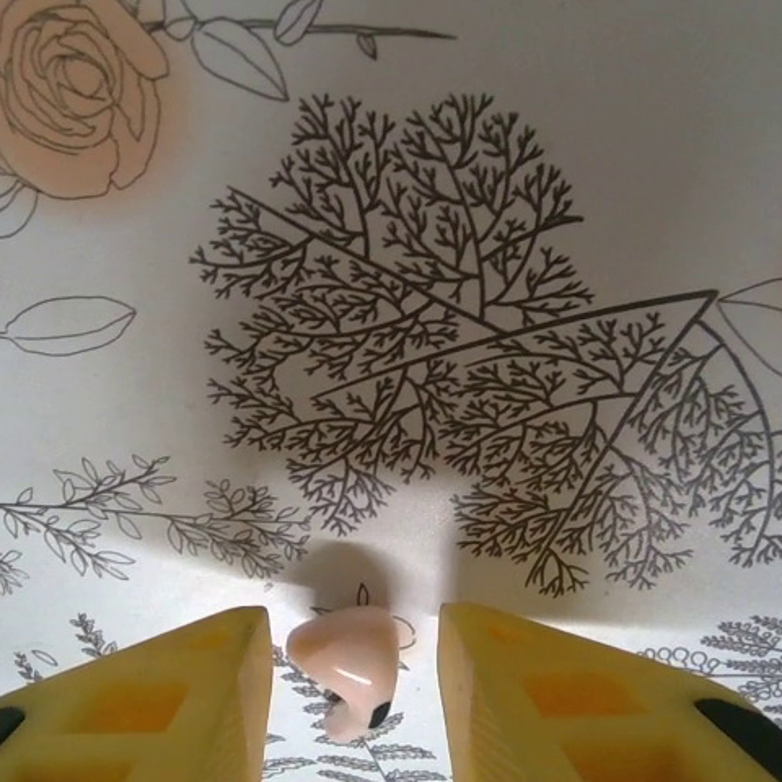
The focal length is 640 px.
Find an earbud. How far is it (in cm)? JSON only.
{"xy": [347, 650], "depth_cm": 9.1}
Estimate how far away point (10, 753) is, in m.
0.056
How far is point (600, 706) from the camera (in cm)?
7.0
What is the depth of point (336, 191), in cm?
7.4
